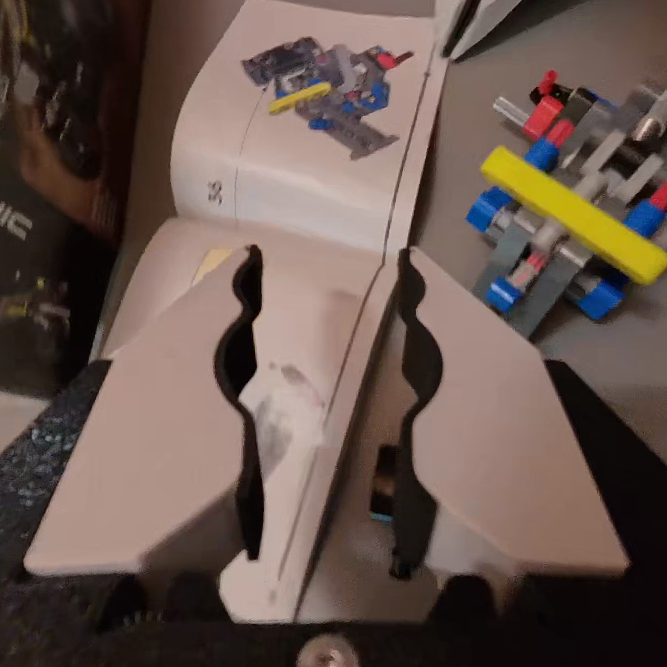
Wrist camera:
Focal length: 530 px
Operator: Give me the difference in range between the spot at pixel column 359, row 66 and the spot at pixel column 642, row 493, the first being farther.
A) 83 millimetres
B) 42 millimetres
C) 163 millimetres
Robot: C
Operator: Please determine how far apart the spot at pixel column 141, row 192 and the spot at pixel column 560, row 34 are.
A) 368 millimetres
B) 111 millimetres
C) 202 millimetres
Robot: C
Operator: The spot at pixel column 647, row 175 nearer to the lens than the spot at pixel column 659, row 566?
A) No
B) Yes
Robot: A
